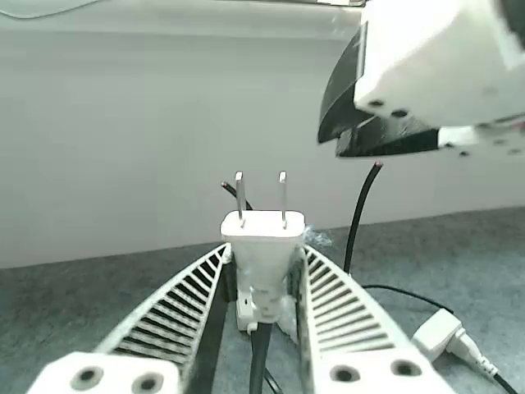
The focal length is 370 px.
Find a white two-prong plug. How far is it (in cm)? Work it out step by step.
Position in the image: (265, 238)
Edges: (233, 252), (303, 239)
Span in the image = sqrt((303 - 233)^2 + (252 - 239)^2) = 71 px
Actual span: about 2.4 cm
Distance = focal length * actual span / span in the image = 370 * 2.4 / 71 = 12.5 cm
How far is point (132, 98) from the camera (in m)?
0.374
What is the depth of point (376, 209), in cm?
51.5
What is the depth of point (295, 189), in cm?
46.8
